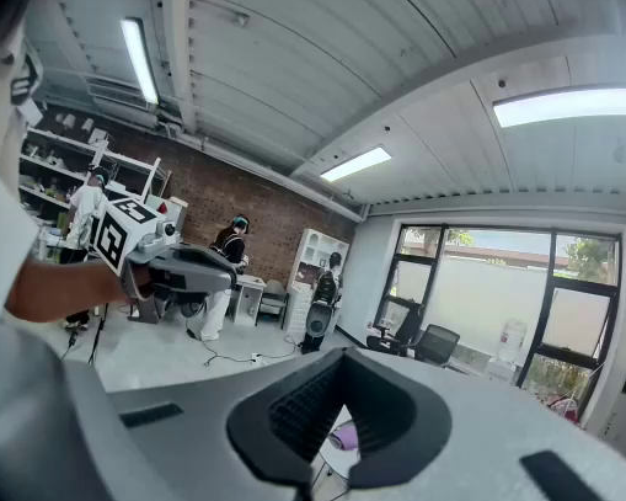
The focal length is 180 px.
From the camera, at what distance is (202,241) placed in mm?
3166

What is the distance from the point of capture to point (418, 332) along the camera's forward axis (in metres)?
2.626

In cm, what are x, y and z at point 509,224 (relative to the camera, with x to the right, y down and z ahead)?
(276.7, -41.5, 174.4)

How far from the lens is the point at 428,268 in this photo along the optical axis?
2866 mm

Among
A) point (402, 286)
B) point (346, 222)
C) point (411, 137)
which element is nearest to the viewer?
point (411, 137)

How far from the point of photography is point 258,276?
11.905 ft

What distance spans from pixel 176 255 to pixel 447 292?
10.788 ft

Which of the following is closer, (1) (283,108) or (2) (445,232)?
(1) (283,108)

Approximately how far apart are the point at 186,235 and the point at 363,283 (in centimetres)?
349.7

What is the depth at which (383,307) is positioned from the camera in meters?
3.452

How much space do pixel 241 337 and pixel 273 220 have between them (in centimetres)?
219.4

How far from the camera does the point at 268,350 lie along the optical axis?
2.430 m

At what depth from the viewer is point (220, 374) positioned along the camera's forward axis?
1635 millimetres

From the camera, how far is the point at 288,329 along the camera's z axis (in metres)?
3.257

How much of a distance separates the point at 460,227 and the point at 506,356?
2.133 metres

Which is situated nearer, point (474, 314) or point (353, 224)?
point (474, 314)

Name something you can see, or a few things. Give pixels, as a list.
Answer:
- purple cloth (342,438)

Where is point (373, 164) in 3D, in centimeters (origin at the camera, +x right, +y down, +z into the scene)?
(64.9, -97.6, 189.6)
